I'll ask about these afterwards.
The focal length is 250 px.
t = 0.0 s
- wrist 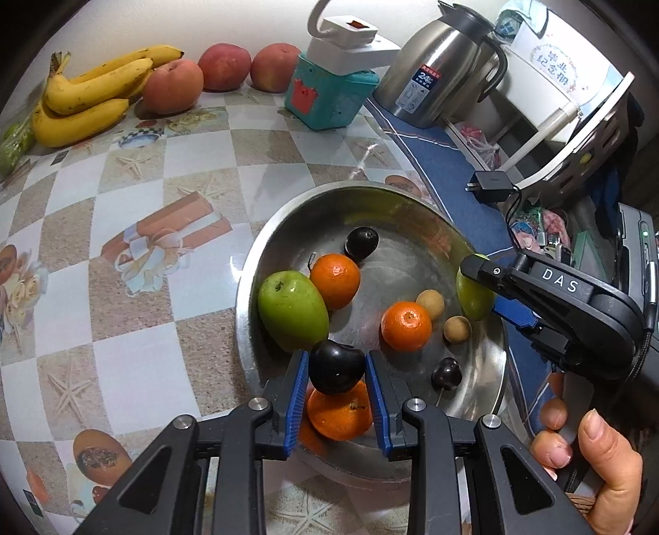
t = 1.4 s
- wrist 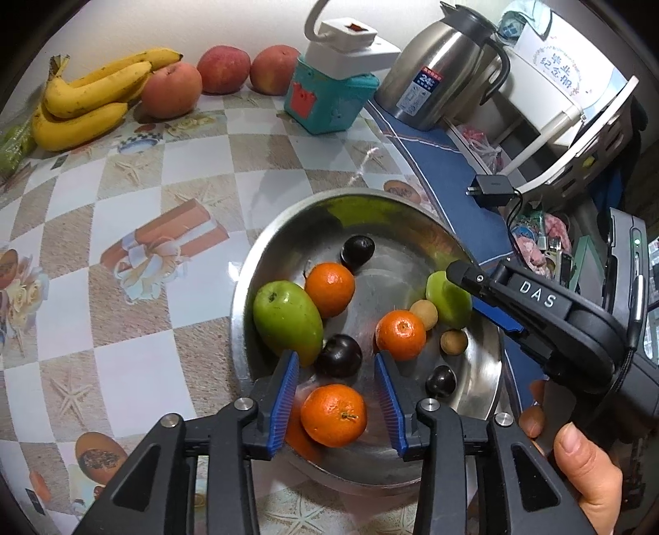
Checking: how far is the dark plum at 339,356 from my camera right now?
0.155 m
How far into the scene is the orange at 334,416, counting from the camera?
0.130 m
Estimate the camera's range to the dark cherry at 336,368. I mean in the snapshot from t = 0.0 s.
0.109 m
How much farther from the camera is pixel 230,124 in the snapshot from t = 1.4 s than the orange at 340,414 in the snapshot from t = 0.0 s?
0.091 m
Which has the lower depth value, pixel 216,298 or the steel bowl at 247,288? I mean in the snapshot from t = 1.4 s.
the steel bowl at 247,288
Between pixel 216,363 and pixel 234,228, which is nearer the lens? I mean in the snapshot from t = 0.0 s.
pixel 216,363
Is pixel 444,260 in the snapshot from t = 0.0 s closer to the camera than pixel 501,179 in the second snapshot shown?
yes
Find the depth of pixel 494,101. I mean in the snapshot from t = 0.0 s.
0.459 m
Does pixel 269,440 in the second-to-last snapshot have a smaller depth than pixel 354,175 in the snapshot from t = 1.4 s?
yes
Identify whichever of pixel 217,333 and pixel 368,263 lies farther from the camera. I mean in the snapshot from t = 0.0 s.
pixel 368,263
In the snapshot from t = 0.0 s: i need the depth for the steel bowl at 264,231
0.148 m
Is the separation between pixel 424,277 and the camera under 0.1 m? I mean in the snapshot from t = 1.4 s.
no
